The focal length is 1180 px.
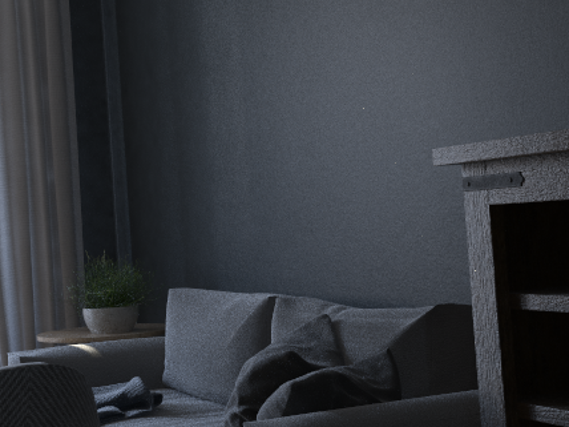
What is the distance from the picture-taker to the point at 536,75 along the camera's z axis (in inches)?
122

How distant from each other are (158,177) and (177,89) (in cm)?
47

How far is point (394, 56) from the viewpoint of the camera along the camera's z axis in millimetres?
3645

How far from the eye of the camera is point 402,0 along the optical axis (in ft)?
11.8

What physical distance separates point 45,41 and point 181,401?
7.35 feet

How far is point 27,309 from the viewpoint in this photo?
18.0ft

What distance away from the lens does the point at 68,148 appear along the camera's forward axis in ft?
18.5

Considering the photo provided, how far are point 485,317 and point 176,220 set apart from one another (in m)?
2.78

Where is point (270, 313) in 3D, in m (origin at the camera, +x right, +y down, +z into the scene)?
(-0.05, 0.32, 3.83)

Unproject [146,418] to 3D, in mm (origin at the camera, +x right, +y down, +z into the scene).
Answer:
(-446, 665, 3819)

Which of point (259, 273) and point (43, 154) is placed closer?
point (259, 273)

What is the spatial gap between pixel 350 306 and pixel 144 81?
78.5 inches

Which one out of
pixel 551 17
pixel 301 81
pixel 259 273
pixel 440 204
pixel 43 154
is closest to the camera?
pixel 551 17

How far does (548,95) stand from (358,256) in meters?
1.04

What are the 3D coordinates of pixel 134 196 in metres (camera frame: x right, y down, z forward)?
(-0.73, -0.08, 5.70)

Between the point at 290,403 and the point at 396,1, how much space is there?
1421 mm

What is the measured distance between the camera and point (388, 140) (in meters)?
3.70

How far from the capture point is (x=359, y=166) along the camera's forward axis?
3859mm

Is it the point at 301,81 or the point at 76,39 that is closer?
the point at 301,81

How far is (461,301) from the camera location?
3.42 metres

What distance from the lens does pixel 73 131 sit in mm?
5703

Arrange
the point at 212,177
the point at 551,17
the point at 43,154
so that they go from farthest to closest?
1. the point at 43,154
2. the point at 212,177
3. the point at 551,17

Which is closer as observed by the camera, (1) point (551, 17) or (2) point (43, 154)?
(1) point (551, 17)
